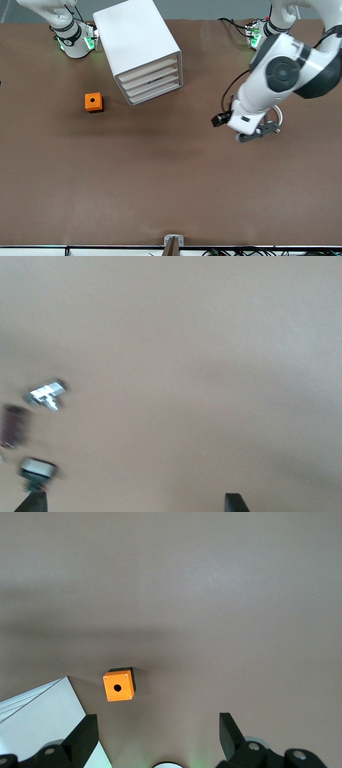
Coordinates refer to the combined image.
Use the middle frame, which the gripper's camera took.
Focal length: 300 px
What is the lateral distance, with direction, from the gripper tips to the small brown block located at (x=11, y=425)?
Left 204 mm
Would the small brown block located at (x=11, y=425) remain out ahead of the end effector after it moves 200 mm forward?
Yes
